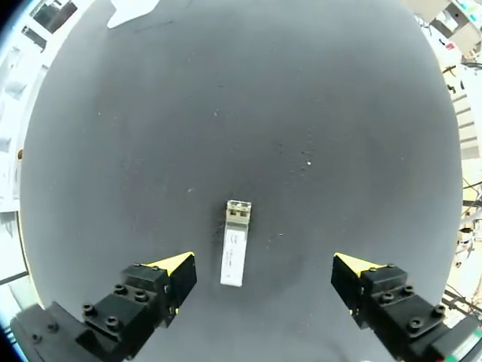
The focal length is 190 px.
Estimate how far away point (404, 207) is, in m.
0.125
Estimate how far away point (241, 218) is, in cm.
11.4
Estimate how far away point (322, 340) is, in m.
0.120
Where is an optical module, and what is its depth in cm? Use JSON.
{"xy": [234, 255], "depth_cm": 11.4}
